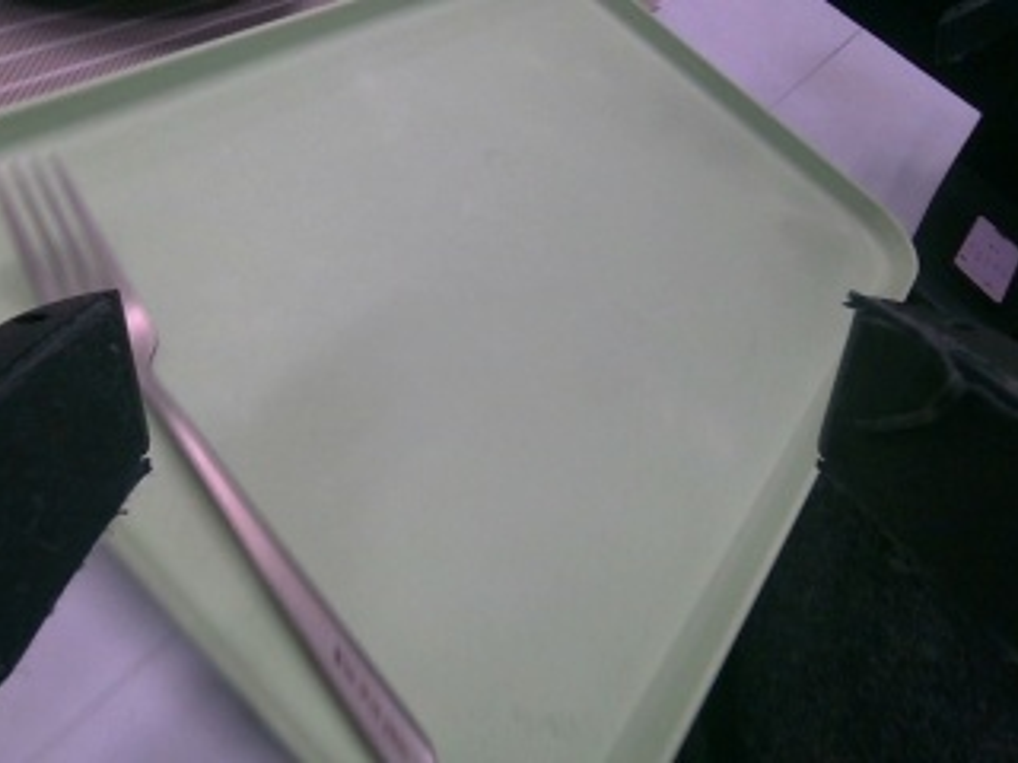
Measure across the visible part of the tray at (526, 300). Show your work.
True size ≈ 27.1 cm
Edge pixels: (207, 44), (731, 645)
Size in the image = sqrt((731 - 207)^2 + (645 - 44)^2) = 797 px
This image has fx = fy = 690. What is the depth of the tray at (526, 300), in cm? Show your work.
Distance from the camera = focal length * true size / size in the image = 690 * 27.1 / 797 = 23.5 cm
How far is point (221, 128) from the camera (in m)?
0.25
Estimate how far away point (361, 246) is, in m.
0.24
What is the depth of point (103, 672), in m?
0.16
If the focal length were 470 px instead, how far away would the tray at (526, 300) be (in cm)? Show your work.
Distance from the camera = focal length * true size / size in the image = 470 * 27.1 / 797 = 16.0 cm
